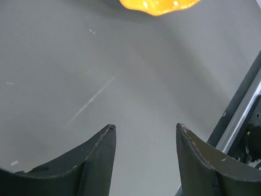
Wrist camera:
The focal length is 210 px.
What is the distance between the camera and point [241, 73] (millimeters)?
395 mm

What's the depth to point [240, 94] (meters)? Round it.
0.39 m

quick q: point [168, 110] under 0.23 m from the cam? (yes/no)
no

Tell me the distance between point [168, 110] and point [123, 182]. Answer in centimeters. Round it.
12 cm

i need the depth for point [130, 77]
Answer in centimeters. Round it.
28 cm

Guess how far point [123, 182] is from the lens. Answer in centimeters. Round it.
27 cm

